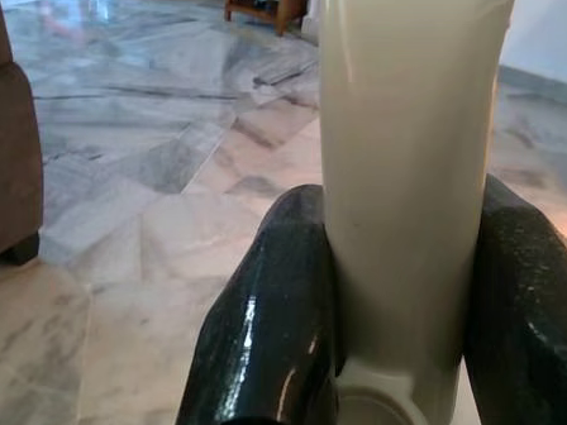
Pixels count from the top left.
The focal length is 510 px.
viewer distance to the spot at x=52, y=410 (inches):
35.8
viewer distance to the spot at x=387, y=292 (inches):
2.6
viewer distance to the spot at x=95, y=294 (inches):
44.0
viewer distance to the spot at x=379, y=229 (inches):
2.5
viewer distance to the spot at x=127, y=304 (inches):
43.4
